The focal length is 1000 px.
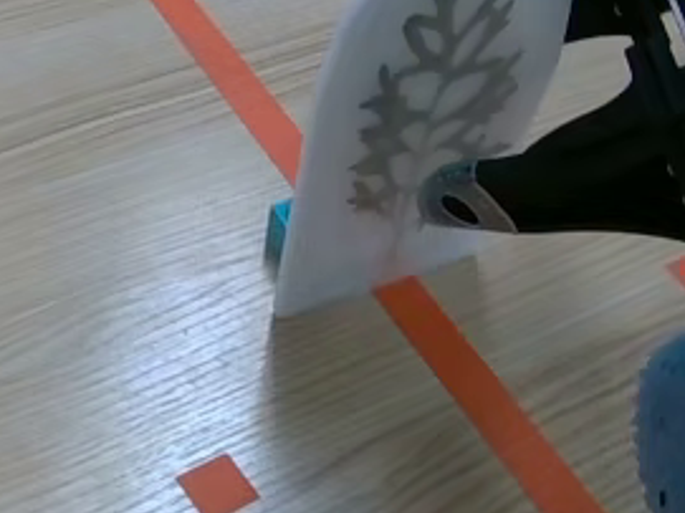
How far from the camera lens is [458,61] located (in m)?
0.31

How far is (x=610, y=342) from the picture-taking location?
1.259ft

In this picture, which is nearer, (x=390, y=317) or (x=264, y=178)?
(x=390, y=317)

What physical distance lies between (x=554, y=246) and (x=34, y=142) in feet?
0.70

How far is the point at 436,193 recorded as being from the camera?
1.118ft

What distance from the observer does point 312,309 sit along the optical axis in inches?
14.59

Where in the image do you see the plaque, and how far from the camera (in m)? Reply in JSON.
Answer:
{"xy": [410, 89], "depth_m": 0.308}

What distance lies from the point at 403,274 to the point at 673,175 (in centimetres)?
11.7

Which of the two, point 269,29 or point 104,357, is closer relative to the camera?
point 104,357

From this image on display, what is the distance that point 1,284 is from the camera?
0.35m

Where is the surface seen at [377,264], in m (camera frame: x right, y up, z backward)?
(0.012, -0.003, -0.371)

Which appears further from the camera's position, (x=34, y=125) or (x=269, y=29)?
(x=269, y=29)

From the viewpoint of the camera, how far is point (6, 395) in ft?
1.07

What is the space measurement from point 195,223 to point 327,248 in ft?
0.22

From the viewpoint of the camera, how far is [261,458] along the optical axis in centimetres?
32.9

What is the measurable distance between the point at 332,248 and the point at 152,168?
9.6cm

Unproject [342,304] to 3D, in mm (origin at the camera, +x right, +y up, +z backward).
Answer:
(-1, -18, -375)

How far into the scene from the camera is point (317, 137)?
0.31 metres
